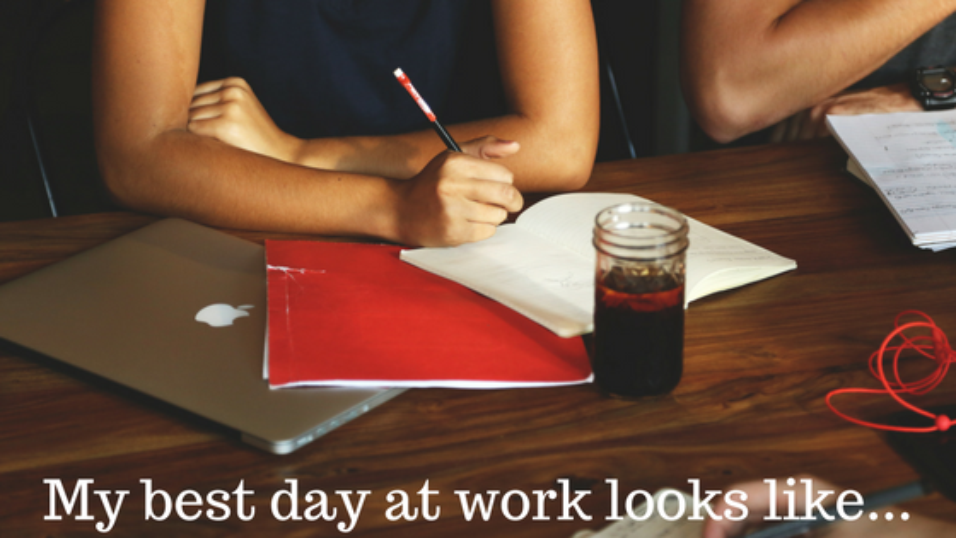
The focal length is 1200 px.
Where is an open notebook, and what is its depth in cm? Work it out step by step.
Location: (565, 262)
Endpoints: (402, 258), (794, 262)
Size in pixels = √((794 - 402)² + (262 - 258)²) = 392 px
Actual size ≈ 28.3 cm
Distance from the camera = focal length · actual size / size in pixels = 1200 · 28.3 / 392 = 86.6 cm
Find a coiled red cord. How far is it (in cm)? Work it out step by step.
Location: (898, 386)
Endpoints: (874, 427), (934, 323)
Size in pixels = √((934 - 874)² + (427 - 323)²) = 120 px
Actual size ≈ 7.6 cm
Distance from the camera = focal length · actual size / size in pixels = 1200 · 7.6 / 120 = 76.0 cm
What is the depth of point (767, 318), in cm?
81.3
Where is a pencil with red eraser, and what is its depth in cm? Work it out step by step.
Location: (427, 110)
Endpoints: (396, 69), (456, 151)
Size in pixels = √((456 - 396)² + (151 - 69)²) = 102 px
Actual size ≈ 8.0 cm
Distance from the camera = focal length · actual size / size in pixels = 1200 · 8.0 / 102 = 94.1 cm
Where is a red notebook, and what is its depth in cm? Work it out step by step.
Location: (400, 327)
Endpoints: (270, 299), (588, 368)
Size in pixels = √((588 - 270)² + (368 - 299)²) = 325 px
Actual size ≈ 21.4 cm
Distance from the camera = focal length · actual size / size in pixels = 1200 · 21.4 / 325 = 79.0 cm
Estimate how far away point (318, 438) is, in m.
0.718
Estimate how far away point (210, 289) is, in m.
0.842
